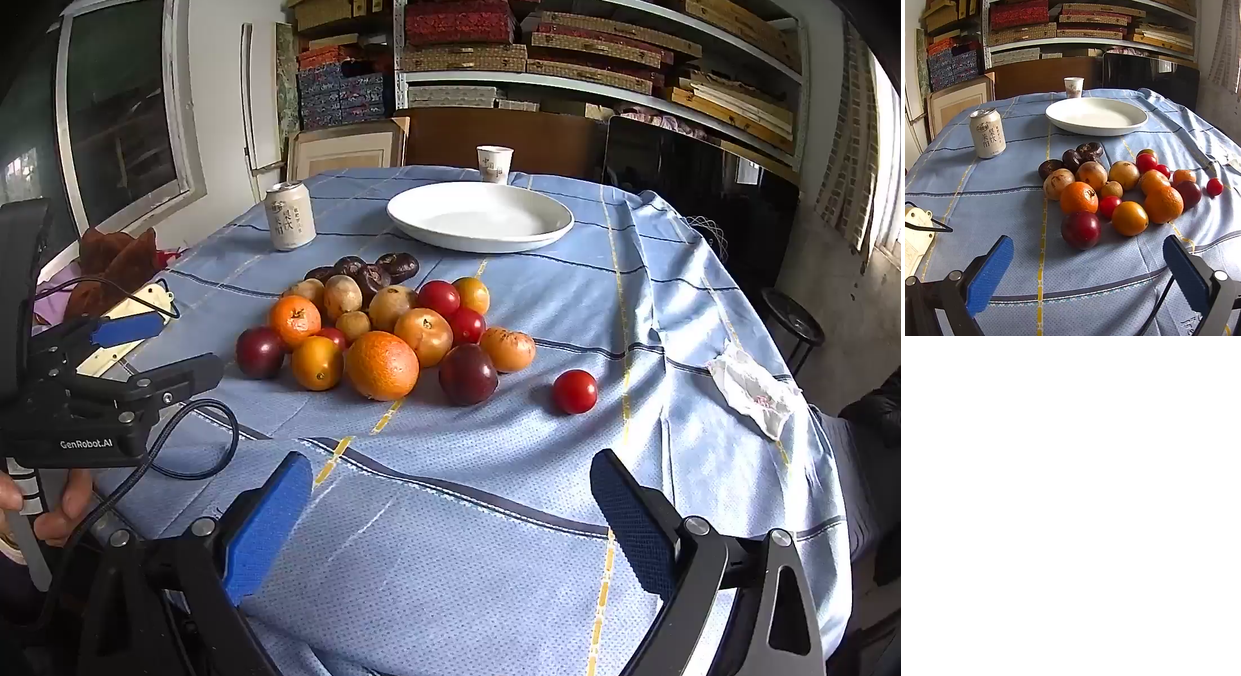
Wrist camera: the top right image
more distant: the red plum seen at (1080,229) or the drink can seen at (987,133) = the drink can
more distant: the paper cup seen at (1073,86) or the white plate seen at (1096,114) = the paper cup
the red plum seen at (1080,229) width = 0.038 meters
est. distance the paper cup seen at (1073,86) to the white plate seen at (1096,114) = 0.199 meters
